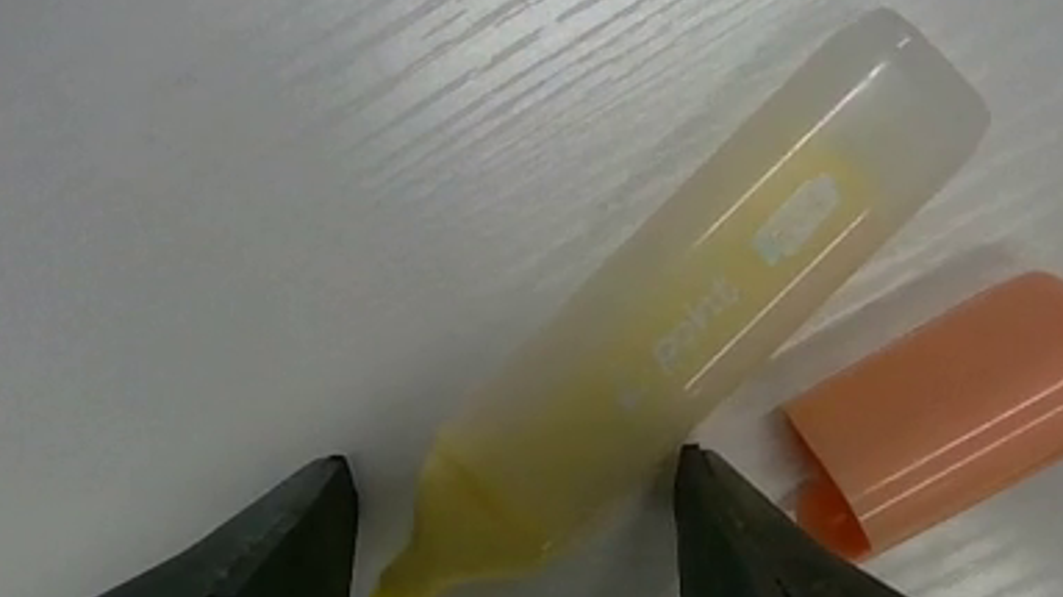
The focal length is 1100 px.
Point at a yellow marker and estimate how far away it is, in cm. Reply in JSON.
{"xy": [870, 126], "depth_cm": 14.1}
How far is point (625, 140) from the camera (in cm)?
14.5
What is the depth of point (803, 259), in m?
0.137
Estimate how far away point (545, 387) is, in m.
0.146
